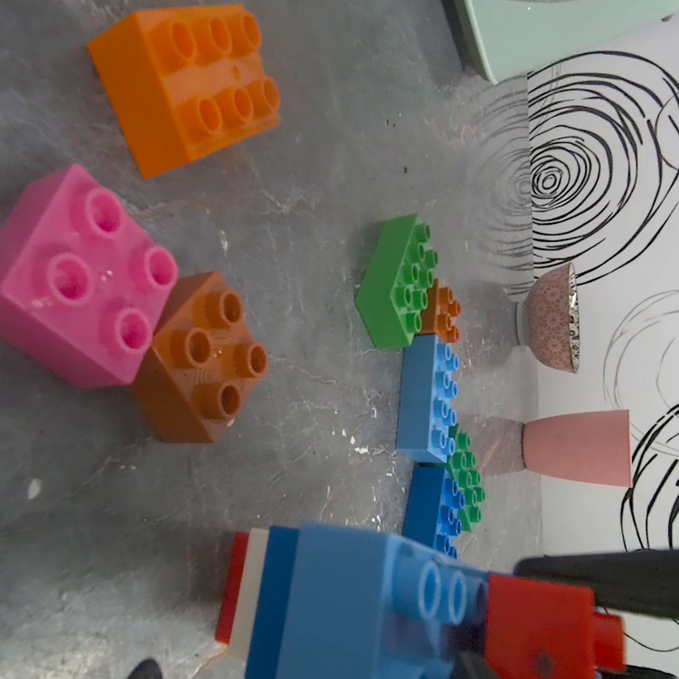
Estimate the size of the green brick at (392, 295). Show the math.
True size ~ 6.9 cm
Edges: (378, 348), (415, 214)
Apparent size = sqrt((415 - 378)**2 + (348 - 214)**2) = 139 px
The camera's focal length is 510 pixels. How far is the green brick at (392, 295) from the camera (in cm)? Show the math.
Distance = focal length * true size / apparent size = 510 * 6.9 / 139 = 25.3 cm
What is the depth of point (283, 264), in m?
0.195
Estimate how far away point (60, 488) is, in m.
0.117
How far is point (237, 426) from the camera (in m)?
0.169
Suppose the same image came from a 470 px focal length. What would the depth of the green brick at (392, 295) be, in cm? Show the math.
Distance = focal length * true size / apparent size = 470 * 6.9 / 139 = 23.3 cm
